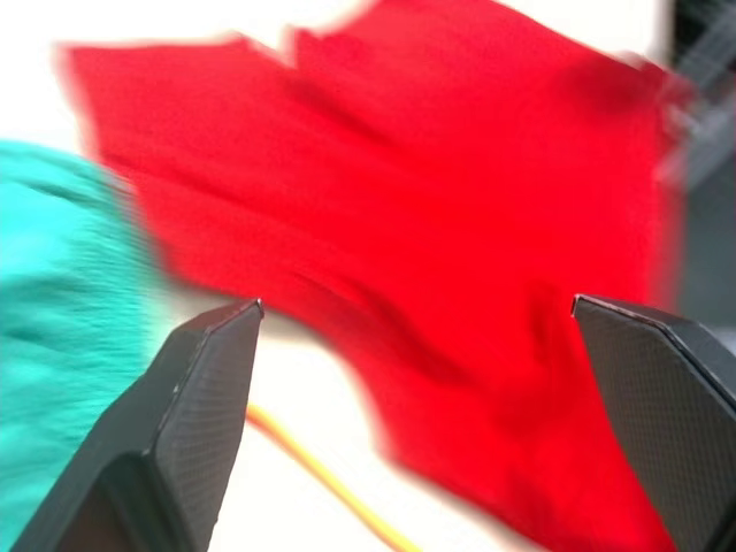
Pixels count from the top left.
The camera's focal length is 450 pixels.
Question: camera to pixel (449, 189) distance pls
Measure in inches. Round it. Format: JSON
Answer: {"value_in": 9}

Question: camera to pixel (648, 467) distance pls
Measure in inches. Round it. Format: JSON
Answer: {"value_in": 3}

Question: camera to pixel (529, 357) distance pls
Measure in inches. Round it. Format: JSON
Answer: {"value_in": 8}

